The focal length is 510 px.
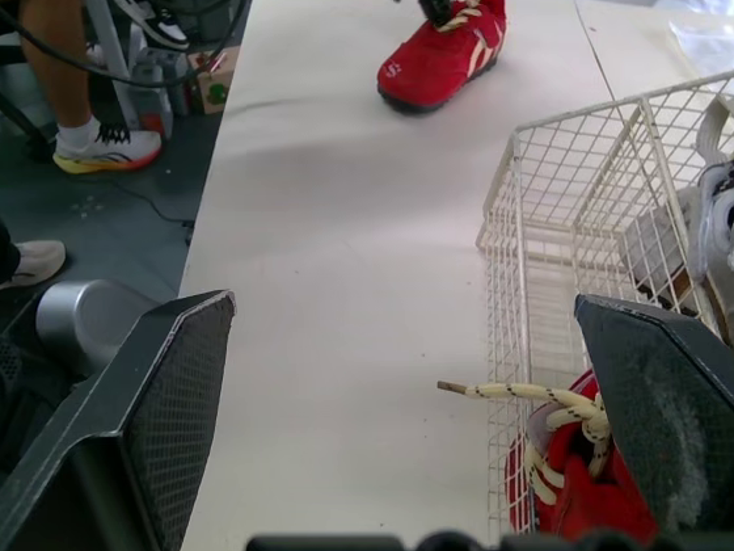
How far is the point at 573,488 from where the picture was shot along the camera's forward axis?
0.162 m

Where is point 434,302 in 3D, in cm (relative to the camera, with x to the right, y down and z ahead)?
(4.6, 1.8, 35.5)

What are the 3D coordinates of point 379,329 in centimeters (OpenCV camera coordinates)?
(0.8, 3.6, 34.1)

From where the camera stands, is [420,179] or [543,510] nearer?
[543,510]

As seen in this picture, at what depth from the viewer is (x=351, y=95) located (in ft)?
1.586

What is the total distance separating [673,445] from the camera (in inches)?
2.79

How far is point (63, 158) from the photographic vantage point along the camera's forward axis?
1.268 meters

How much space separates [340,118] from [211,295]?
1.296 ft

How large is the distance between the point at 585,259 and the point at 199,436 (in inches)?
13.95

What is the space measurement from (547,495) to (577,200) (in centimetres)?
29.3

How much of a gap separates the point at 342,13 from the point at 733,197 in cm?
49.0

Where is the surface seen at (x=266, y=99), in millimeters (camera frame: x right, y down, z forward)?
(-92, -162, 474)

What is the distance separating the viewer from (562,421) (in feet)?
0.548

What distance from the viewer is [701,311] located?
0.631 ft

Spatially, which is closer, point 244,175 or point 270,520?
point 270,520

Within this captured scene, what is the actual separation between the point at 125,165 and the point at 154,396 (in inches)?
54.57

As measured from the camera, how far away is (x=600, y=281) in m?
0.367

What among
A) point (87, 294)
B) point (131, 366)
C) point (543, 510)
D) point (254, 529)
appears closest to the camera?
point (131, 366)

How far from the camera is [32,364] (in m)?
0.351

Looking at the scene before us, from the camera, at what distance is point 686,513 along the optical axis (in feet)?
0.221

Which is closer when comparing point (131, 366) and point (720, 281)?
point (131, 366)

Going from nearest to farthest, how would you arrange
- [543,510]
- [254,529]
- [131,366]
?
[131,366] → [543,510] → [254,529]

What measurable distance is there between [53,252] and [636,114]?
1.162m
